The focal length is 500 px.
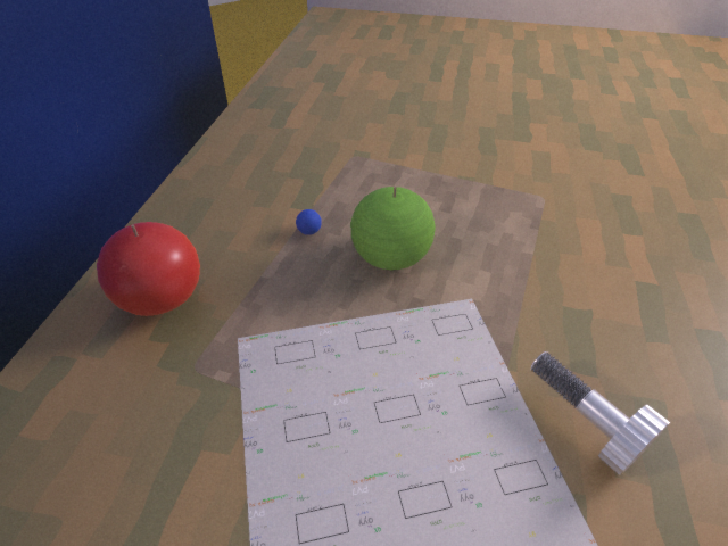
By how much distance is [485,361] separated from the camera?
41.0cm

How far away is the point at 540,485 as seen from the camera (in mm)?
339

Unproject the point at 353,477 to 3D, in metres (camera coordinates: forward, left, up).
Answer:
(0.342, 0.007, -0.138)

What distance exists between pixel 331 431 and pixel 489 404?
4.76 inches

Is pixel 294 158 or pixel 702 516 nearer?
pixel 702 516

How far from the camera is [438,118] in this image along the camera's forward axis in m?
0.698

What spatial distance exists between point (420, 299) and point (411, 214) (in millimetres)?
78

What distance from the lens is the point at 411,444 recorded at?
0.359m

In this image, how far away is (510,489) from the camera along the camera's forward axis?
0.336 metres

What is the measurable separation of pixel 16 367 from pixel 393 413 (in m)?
0.302

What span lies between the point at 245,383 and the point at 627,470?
282 mm

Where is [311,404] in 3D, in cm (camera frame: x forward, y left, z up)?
(38.1, 4.0, -9.9)

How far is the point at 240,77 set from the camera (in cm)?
265.8

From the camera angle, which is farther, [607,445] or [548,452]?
[548,452]

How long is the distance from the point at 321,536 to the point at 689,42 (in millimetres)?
1028

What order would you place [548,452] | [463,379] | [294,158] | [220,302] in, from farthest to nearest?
[294,158] > [220,302] > [463,379] > [548,452]

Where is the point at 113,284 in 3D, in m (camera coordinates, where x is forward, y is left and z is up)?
(0.396, 0.197, -0.009)

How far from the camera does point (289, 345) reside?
0.420 m

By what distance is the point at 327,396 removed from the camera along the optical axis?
38.6 centimetres

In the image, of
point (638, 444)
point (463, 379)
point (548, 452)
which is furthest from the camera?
point (463, 379)

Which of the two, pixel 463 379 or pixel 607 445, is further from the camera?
pixel 463 379

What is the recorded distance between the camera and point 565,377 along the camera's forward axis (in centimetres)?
36.2

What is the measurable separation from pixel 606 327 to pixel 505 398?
125 millimetres
